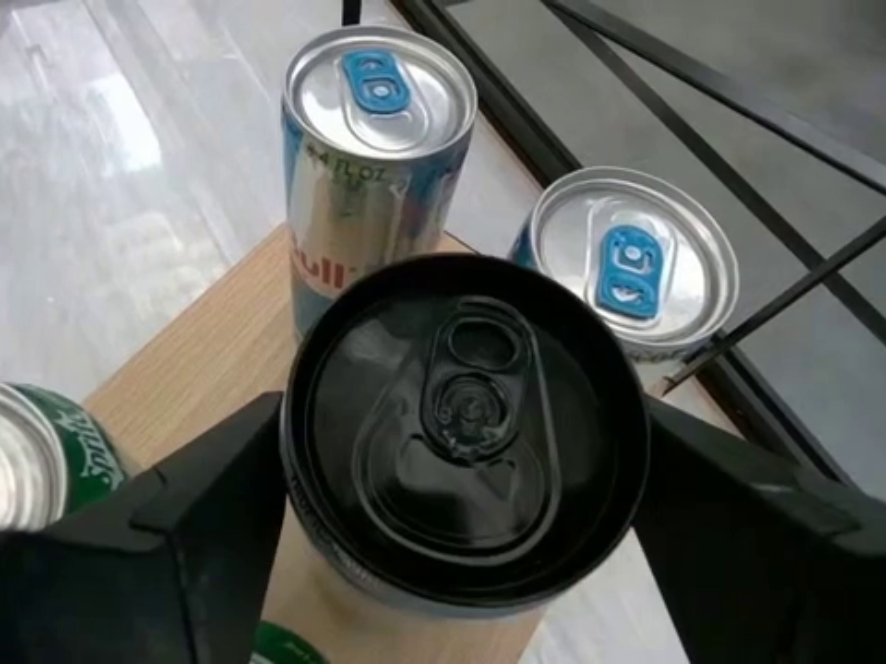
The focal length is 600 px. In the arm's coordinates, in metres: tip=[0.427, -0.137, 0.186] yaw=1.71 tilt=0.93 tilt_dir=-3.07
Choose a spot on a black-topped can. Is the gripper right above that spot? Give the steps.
Black-topped can: pixel (460, 434)
Where the gripper would land: (458, 433)
Offset right in the image ≈ -0.003 m
Offset up in the image ≈ -0.006 m
Image right, in the arm's axes = (cos(yaw), sin(yaw)) = (cos(1.71), sin(1.71)) = (-0.139, 0.990)
Image up, in the arm's axes = (-sin(yaw), cos(yaw)) = (-0.990, -0.139)
Move = offset right × image right + offset up × image up = -0.003 × (-0.139, 0.990) + (-0.006) × (-0.990, -0.139) = (0.006, -0.002) m
Goal = tip + move = (0.427, -0.137) + (0.006, -0.002) = (0.433, -0.139) m
Length of the move = √(0.006² + (-0.002)²) = 0.006 m
Lined up (within 0.02 m)? 0.006 < 0.02, so yes
